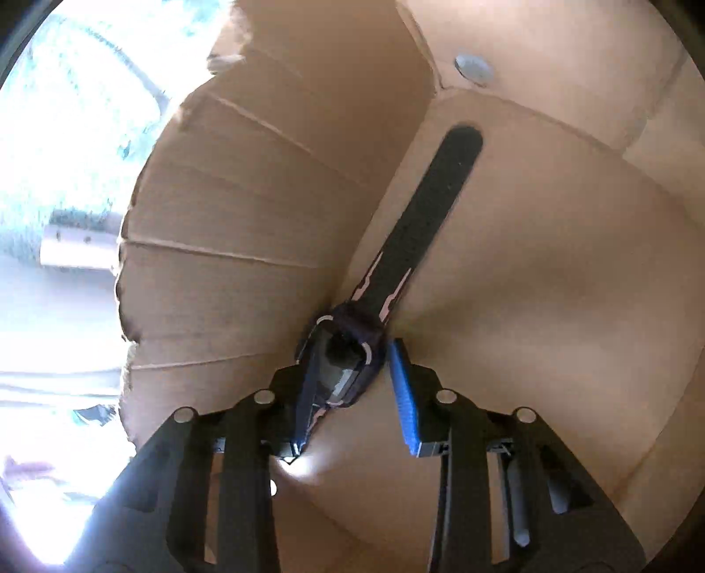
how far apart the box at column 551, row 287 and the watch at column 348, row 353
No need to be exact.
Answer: 0.12 m
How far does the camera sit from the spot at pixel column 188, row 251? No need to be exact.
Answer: 0.10 m
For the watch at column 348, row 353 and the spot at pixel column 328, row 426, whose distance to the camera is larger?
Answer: the spot at pixel column 328, row 426
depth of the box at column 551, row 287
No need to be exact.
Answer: 0.12 m
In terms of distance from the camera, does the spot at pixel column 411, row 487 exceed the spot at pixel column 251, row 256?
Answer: yes
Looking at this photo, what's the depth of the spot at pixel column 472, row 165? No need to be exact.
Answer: 0.14 m
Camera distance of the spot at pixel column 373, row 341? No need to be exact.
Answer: 0.15 m
